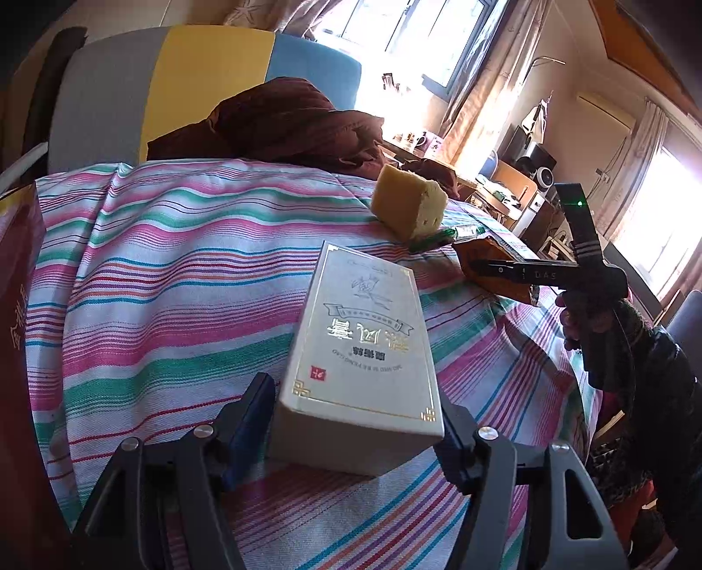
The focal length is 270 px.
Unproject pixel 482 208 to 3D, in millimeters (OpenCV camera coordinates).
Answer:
(1052, -749, 1774)

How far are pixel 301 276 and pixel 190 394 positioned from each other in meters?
0.11

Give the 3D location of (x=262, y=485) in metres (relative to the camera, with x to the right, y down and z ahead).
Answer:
(-0.032, 0.069, 0.084)

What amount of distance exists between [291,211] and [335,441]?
0.767 ft

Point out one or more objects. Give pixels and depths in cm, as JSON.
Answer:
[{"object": "pale gold-printed cardboard box", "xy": [364, 347], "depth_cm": 9.2}, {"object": "striped tablecloth", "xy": [176, 281], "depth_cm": 13.5}]

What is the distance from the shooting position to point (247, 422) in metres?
0.08

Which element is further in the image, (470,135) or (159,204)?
(470,135)

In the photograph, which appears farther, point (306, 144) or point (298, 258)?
point (306, 144)

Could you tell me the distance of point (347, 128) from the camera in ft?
1.11

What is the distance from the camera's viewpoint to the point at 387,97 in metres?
0.98

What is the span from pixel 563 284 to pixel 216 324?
268 mm

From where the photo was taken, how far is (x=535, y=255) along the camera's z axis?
1.966 feet

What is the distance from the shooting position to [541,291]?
1.297ft

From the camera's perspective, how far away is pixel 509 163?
1.87 meters

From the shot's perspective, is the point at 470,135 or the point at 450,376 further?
the point at 470,135

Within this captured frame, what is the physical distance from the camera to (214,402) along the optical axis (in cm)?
10.1

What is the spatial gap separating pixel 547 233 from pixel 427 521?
302.2cm

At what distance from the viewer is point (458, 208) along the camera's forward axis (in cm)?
56.8
